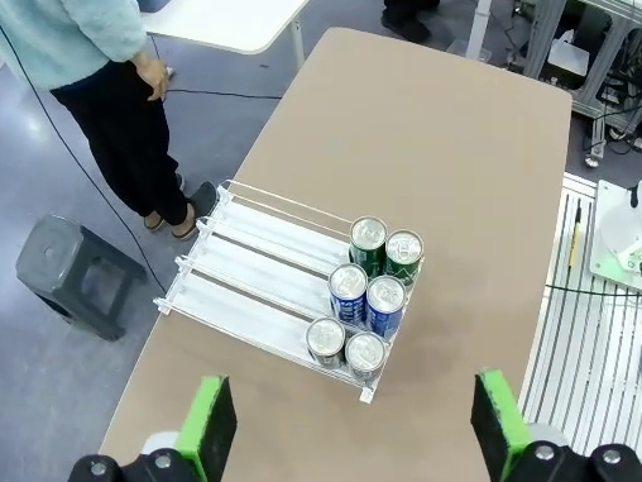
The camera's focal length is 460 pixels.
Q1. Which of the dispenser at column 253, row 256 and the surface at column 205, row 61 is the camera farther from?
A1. The surface at column 205, row 61, it's more distant.

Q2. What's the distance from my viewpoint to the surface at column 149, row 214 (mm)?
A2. Approximately 1766 mm.

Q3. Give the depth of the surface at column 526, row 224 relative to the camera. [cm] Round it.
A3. The camera is 76 cm from the surface at column 526, row 224.

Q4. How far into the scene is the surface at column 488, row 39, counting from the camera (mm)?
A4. Somewhere near 2231 mm.

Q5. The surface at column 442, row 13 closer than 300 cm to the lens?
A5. yes

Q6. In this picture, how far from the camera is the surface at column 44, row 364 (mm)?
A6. Maybe 1627 mm.

